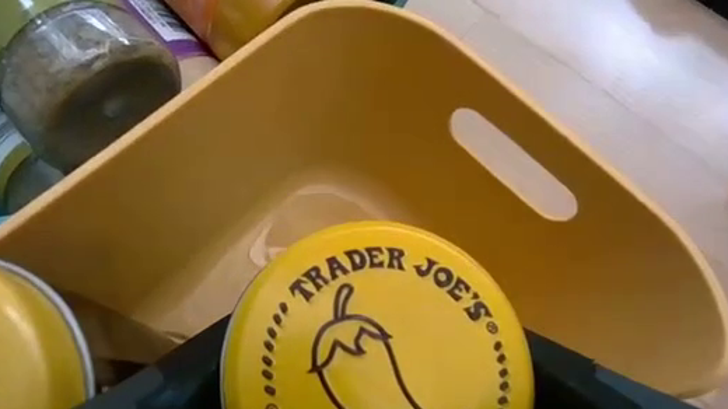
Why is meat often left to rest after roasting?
Resting lets the juices settle back through the meat, so fewer run out when it's cut.

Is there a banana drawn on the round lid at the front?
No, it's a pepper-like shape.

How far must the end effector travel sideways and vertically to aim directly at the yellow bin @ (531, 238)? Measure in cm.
right by 5.7, up by 1.0

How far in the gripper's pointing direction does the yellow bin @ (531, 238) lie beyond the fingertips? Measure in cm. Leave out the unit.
4.0

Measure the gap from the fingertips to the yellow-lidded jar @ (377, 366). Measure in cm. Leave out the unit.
4.3

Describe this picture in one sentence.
A gripper holds a container with a yellow Trader Joe's lid over a yellow-orange bin, with jars and other items nearby.

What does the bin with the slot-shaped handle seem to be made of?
Plastic

